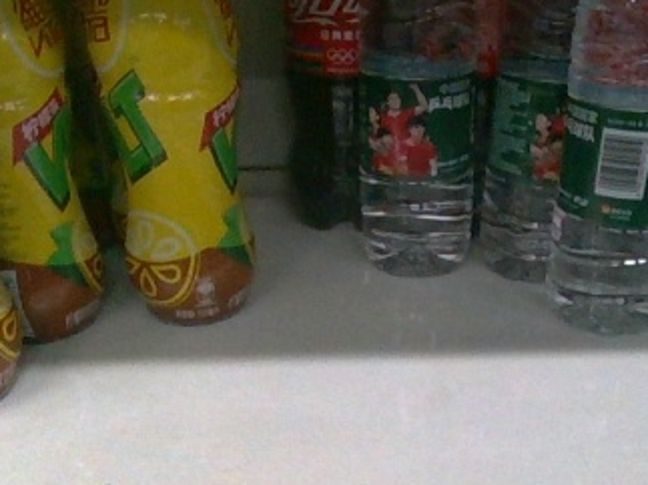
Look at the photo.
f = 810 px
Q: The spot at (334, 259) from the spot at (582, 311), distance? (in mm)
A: About 159 mm, straight-line.
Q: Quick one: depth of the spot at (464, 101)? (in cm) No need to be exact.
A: I'd say 44 cm.
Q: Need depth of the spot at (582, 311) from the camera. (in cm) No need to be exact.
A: The camera is 41 cm from the spot at (582, 311).
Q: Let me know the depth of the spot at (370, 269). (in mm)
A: Roughly 487 mm.
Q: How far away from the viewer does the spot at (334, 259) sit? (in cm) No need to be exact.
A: The spot at (334, 259) sits about 50 cm away.
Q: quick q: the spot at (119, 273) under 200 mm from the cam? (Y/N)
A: N
